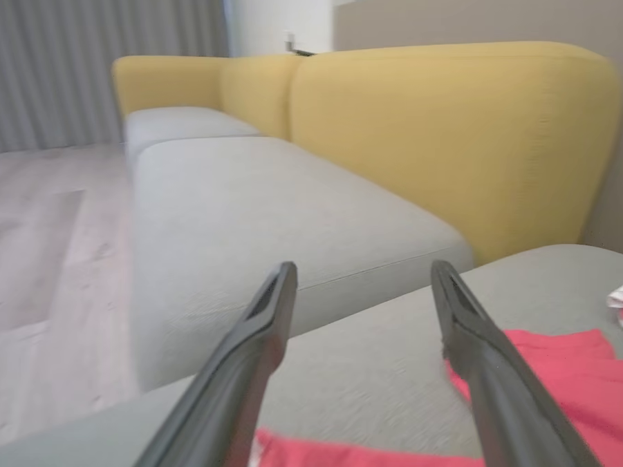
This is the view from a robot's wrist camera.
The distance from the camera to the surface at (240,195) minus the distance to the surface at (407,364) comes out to 45 cm.
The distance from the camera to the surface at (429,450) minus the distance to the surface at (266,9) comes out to -205 cm.
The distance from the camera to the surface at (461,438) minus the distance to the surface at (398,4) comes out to -100 cm.
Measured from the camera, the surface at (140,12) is 283 cm away.
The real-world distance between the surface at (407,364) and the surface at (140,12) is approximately 344 cm.
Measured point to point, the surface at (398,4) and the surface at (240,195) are 101 cm apart.
